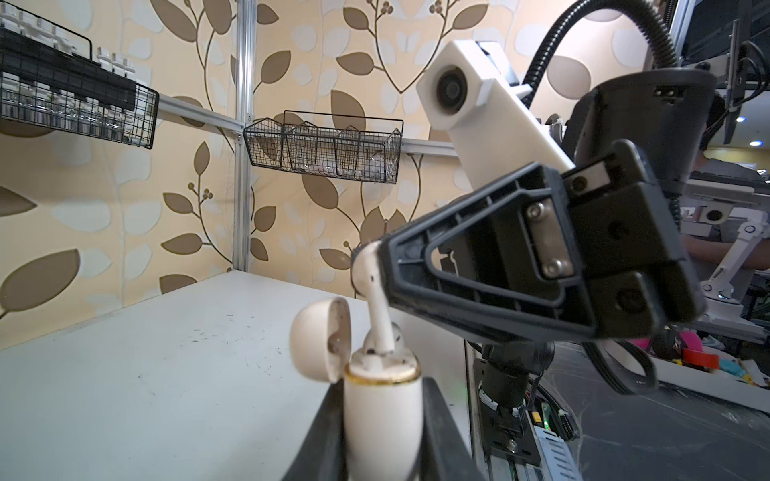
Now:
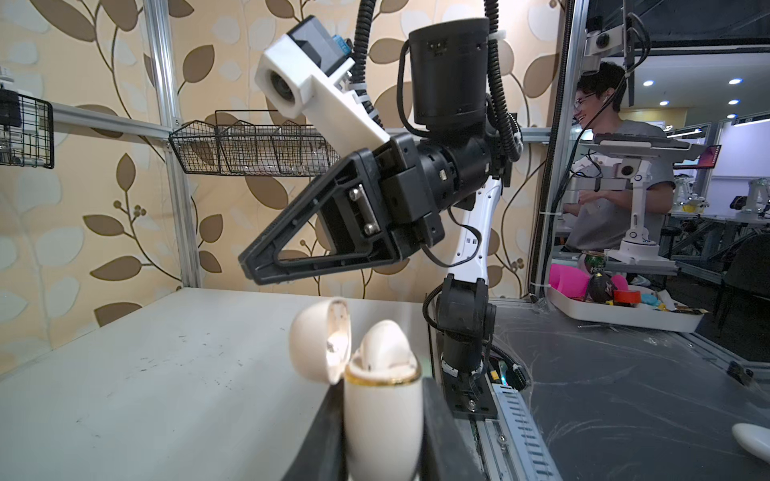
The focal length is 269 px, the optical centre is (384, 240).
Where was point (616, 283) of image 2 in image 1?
[687, 341]
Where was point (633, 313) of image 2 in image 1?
[709, 380]
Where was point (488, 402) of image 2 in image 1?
[530, 446]
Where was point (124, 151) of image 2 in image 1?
[203, 139]
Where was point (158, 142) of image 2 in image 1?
[231, 134]
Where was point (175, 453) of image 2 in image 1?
[218, 426]
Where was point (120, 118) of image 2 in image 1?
[204, 110]
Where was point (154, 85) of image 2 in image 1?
[235, 83]
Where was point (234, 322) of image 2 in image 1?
[275, 310]
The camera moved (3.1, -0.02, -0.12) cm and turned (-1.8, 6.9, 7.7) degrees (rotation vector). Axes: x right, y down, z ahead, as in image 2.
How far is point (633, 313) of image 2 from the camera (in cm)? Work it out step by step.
Same point in image 1: (709, 380)
Lens distortion: small, but non-square pixels can throw off triangulation
Estimated depth ≈ 59.6 cm
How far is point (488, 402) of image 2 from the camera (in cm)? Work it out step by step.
Same point in image 1: (530, 446)
Lens distortion: small, but non-square pixels can throw off triangulation
Estimated depth ≈ 38.7 cm
